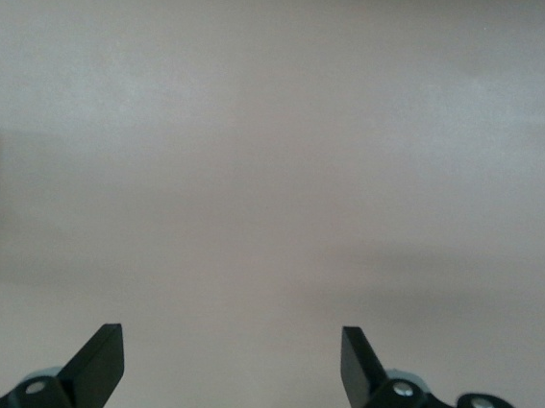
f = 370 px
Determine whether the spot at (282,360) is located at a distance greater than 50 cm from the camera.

Yep.

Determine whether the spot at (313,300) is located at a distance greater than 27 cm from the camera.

Yep.

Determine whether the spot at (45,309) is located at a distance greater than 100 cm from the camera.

Nope.

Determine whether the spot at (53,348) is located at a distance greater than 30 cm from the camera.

Yep.

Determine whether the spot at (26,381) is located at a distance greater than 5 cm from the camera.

Yep.

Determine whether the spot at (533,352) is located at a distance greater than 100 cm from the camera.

Nope.

